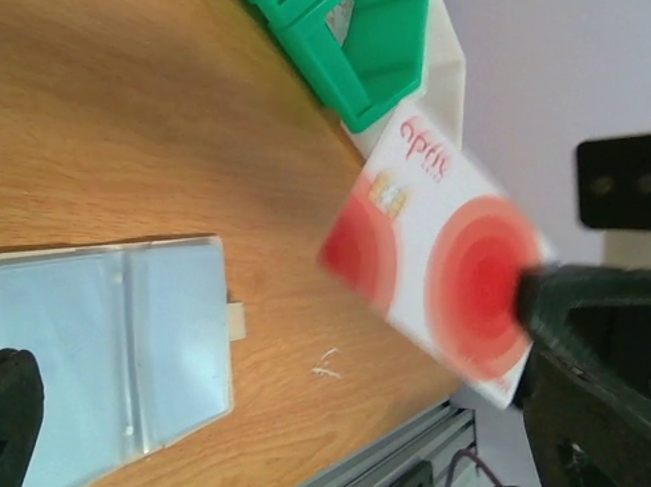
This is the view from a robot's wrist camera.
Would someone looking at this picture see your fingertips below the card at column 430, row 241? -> yes
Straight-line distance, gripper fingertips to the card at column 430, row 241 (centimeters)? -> 6.3 cm
